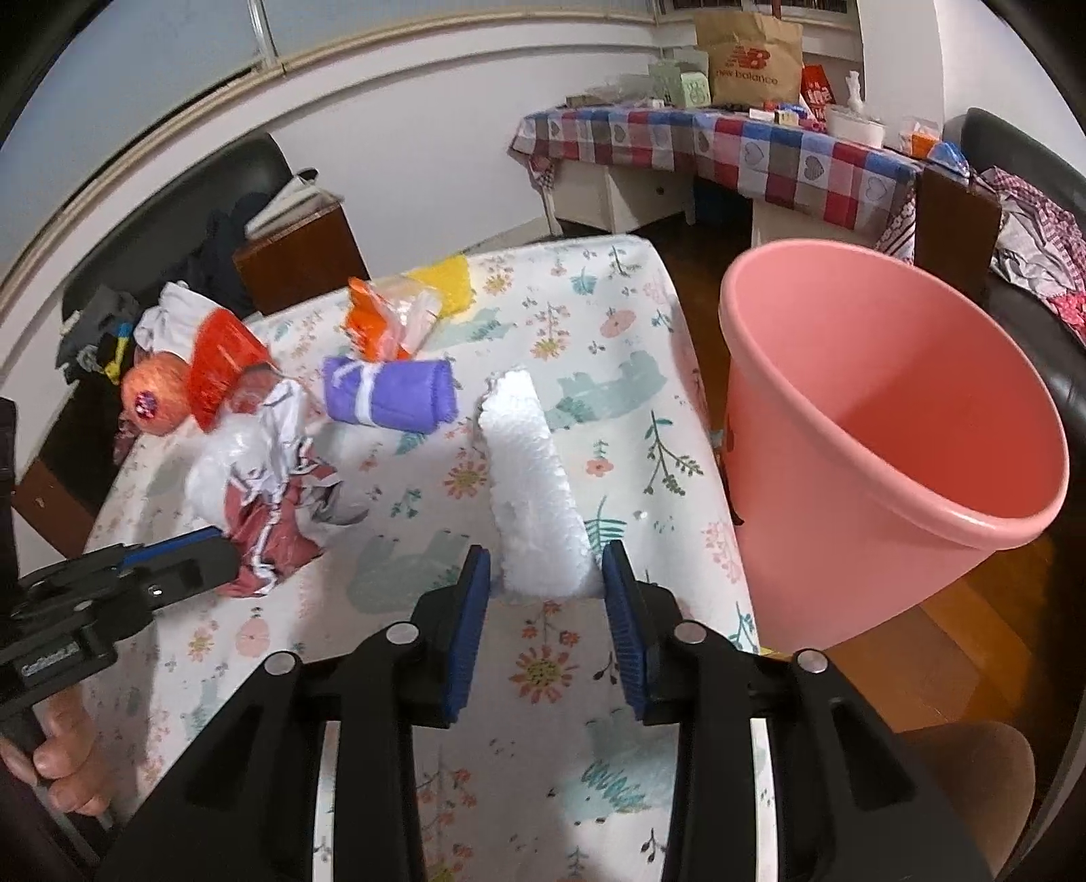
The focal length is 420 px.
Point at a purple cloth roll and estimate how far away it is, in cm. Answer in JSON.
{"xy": [391, 394], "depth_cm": 20.1}
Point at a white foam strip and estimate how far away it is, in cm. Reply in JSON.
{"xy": [532, 489], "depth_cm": 13.4}
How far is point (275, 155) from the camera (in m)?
0.704
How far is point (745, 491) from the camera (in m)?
0.195
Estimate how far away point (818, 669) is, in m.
0.061
